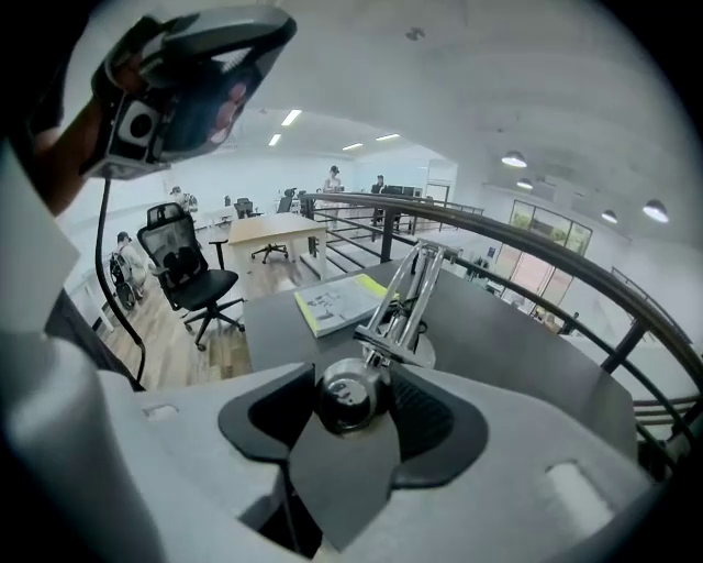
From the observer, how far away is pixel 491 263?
18.324ft

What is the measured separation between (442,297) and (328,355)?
426 mm

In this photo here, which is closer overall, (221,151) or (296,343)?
(296,343)

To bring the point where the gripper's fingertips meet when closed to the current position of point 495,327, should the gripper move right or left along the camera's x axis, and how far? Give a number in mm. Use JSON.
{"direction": "right", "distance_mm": 445}

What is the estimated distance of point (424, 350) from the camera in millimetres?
323

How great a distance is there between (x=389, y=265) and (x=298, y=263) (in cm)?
211.2

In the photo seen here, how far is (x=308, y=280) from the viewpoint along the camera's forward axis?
2117 millimetres

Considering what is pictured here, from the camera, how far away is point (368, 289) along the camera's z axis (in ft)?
1.708

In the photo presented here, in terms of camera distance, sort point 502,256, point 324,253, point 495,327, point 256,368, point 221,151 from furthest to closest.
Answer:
point 502,256 → point 221,151 → point 324,253 → point 495,327 → point 256,368

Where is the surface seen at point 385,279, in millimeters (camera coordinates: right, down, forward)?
(115, -5, 615)

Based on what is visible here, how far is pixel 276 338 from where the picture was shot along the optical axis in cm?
36.6

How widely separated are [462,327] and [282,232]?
126.4cm

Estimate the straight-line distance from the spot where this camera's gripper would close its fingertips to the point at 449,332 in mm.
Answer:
408

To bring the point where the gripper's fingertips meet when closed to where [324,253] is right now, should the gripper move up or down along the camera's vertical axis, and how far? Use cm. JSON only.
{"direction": "up", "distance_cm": 30.9}

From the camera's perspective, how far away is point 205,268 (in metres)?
1.290

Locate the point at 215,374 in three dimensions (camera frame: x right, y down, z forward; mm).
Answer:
(-989, 666, 883)

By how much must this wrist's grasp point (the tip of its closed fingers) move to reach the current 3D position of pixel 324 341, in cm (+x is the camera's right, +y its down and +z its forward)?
(-6.3, 8.8, 26.4)

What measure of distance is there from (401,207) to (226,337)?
1683 millimetres

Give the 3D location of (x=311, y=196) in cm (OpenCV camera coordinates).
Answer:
(-53.1, -104.7, 188.0)

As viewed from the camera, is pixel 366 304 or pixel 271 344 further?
pixel 366 304

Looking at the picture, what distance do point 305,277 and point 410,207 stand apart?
167.8 centimetres

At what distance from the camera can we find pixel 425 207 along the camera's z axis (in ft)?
2.642

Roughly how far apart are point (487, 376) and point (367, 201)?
1.184 m

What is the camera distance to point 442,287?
1.936ft

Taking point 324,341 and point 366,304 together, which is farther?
point 366,304

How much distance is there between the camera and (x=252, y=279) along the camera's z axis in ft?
6.754

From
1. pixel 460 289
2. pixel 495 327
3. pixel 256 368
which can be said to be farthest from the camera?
pixel 460 289
